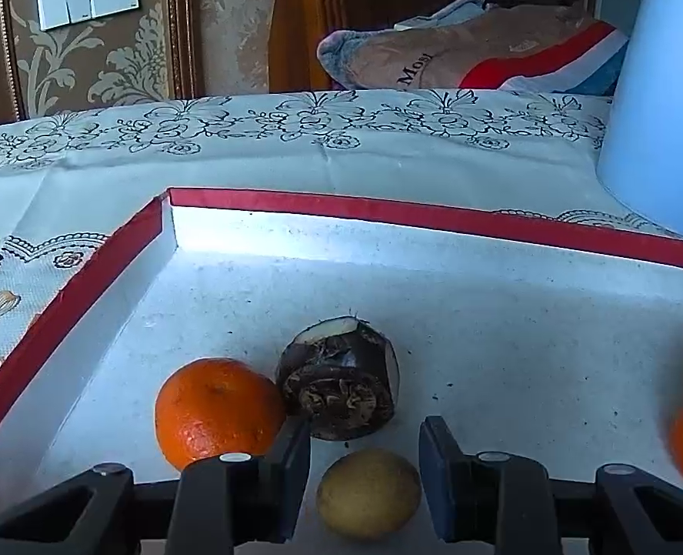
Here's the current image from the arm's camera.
Looking at this photo, is the surface at (571, 423) or the surface at (300, 238) farther from where the picture was taken? the surface at (300, 238)
distance camera the surface at (61, 347)
Answer in cm. 21.0 centimeters
Distance of the surface at (320, 168) from the lens? Answer in cm. 39.1 centimeters
Compute the norm of the vector from the surface at (300, 238) to the surface at (480, 38). Answer in cm. 106.6 centimeters
